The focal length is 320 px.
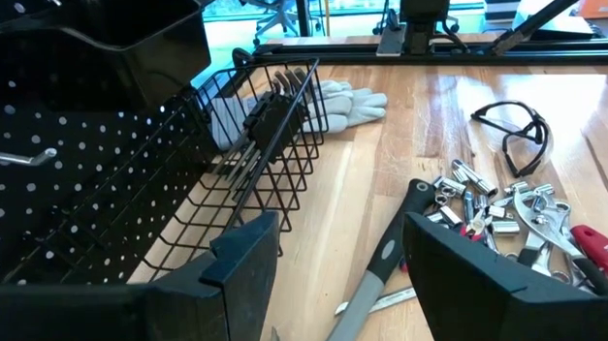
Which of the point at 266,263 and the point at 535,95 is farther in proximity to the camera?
the point at 535,95

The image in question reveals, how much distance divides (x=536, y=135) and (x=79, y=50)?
51.7cm

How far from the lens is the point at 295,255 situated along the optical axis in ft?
1.150

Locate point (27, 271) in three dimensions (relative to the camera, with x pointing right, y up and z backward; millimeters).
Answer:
(-205, -75, -230)

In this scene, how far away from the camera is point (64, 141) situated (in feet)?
0.846

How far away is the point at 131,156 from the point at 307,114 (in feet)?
0.717

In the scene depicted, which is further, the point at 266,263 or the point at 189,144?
the point at 189,144

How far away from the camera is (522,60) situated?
0.610 m

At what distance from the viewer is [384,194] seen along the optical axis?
403 mm

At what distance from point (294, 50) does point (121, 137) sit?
0.570 m

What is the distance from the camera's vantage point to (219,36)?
3409 mm

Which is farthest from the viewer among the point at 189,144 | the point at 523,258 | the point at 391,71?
the point at 391,71

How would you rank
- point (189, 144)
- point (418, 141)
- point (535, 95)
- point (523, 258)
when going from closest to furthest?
1. point (523, 258)
2. point (189, 144)
3. point (418, 141)
4. point (535, 95)

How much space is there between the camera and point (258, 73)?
2.399ft

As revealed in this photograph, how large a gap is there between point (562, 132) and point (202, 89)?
1.700ft

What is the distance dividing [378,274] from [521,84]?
486 millimetres

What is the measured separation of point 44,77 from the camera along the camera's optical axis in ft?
0.647

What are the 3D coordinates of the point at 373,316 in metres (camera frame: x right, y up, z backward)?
(0.065, -0.136, -0.289)

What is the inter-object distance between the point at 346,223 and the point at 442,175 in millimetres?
149

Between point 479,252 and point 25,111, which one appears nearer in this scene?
point 479,252

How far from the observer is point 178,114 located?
388 millimetres

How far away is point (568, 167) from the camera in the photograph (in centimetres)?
39.8

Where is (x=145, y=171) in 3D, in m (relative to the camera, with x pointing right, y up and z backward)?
(-0.174, -0.002, -0.345)
